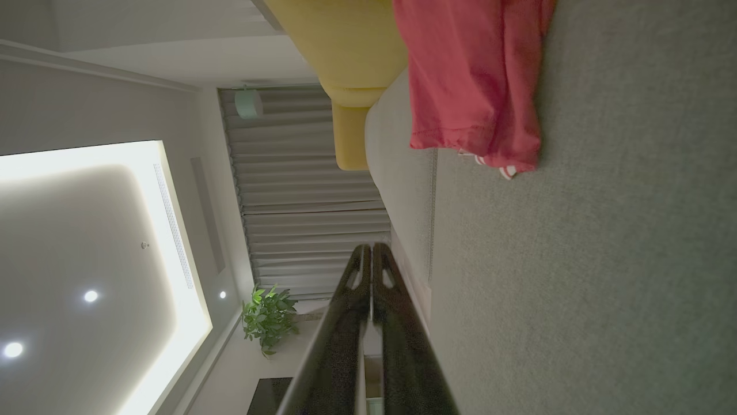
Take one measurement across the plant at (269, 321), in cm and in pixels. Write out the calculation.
Physical span ≈ 71.7 cm
Opposite edges: (268, 292), (271, 354)
Apparent span = √((271 - 268)² + (354 - 292)²) = 62 px
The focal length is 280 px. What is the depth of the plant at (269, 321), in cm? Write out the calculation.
Distance from the camera = focal length · physical span / apparent span = 280 · 71.7 / 62 = 323.8 cm
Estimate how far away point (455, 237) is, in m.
0.302
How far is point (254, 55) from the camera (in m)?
1.926
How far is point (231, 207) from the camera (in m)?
3.598
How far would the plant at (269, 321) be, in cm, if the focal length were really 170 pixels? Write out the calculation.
Distance from the camera = focal length · physical span / apparent span = 170 · 71.7 / 62 = 196.6 cm
